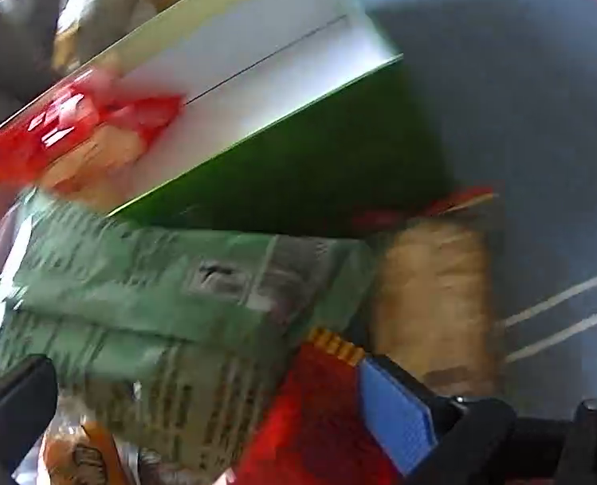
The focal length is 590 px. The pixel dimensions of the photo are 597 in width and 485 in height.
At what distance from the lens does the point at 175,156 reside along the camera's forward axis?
351mm

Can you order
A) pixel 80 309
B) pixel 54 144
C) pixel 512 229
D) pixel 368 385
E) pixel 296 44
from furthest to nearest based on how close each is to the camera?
pixel 296 44, pixel 54 144, pixel 512 229, pixel 80 309, pixel 368 385

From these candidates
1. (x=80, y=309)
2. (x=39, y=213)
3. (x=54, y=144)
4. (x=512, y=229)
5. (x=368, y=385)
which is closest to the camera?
(x=368, y=385)

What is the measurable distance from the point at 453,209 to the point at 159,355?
12.5cm

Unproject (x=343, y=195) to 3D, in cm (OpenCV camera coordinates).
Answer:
(1.6, -1.7, 21.2)

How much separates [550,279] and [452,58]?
141mm

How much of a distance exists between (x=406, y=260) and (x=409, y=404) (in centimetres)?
9.3

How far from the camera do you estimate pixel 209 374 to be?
0.425 ft

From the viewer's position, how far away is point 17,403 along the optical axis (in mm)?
98

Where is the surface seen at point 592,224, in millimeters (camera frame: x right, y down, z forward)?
(101, -5, 184)

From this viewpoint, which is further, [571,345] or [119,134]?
[119,134]

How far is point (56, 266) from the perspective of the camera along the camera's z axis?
15.5 centimetres

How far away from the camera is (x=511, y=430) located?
3.28 inches

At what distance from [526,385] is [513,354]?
0.011 meters

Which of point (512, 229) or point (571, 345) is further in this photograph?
point (512, 229)

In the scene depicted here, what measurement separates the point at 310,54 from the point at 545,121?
171 mm

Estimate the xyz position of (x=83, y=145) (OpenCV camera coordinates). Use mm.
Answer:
(-120, -55, 315)

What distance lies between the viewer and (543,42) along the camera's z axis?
251 millimetres

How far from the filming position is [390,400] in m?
0.107

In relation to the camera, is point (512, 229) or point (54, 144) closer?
point (512, 229)

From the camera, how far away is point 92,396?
13.2 cm

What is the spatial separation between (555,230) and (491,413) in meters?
0.121

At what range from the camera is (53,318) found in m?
0.145
